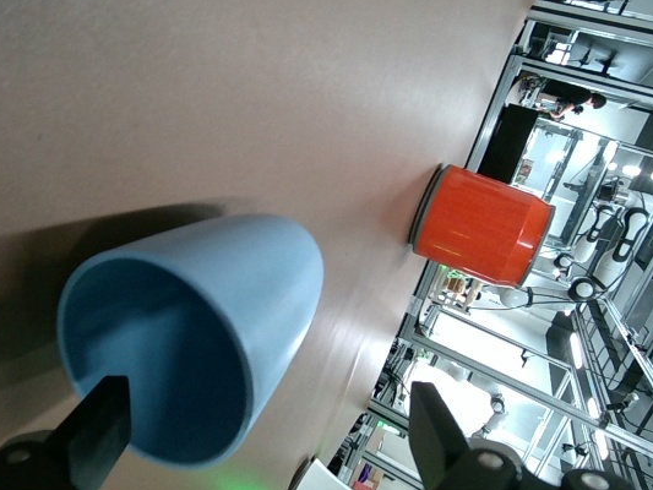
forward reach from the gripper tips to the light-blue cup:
49 millimeters
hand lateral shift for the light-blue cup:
36 millimeters to the left
